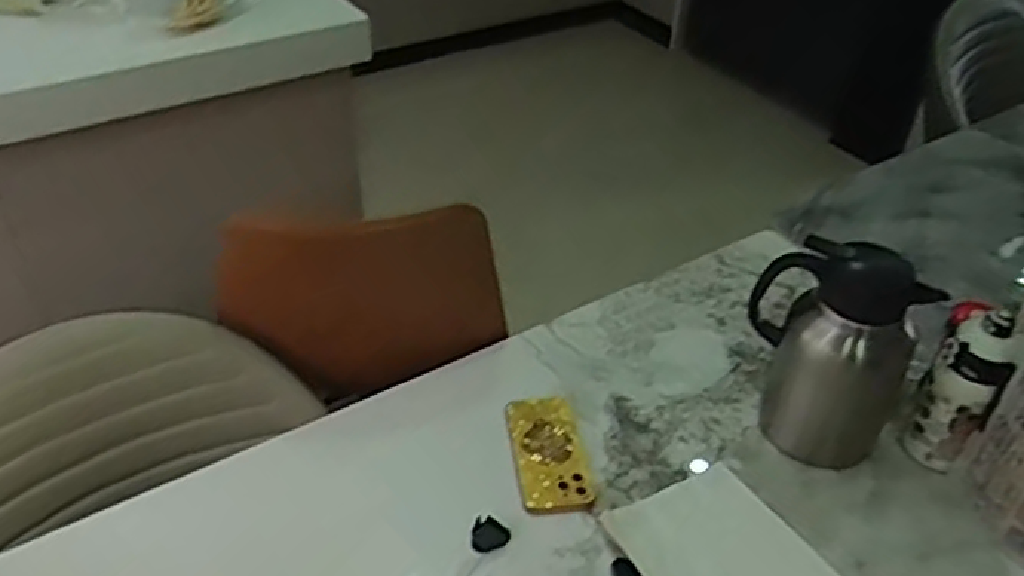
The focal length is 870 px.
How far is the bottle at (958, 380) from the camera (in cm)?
97.8
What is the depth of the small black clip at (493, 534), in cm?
90.5
